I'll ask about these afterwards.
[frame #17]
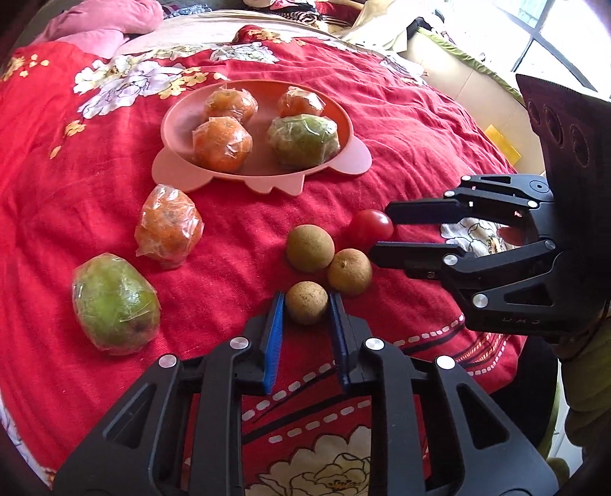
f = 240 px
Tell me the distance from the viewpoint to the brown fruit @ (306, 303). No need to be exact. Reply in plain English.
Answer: In camera coordinates, the brown fruit @ (306, 303) has a depth of 0.11 metres.
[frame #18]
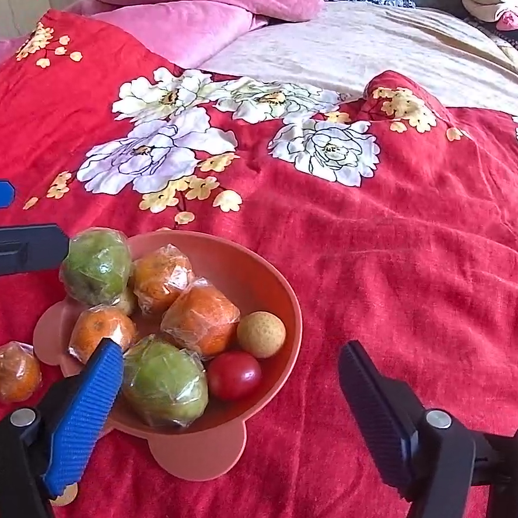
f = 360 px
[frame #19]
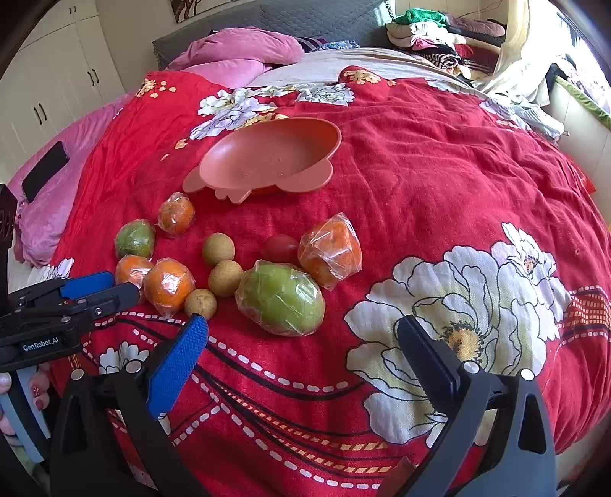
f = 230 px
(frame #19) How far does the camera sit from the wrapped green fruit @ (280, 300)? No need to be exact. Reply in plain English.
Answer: The wrapped green fruit @ (280, 300) is at a depth of 0.12 metres.
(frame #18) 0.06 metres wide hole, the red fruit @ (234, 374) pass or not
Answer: yes
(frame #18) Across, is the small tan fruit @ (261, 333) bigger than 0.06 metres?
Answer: no
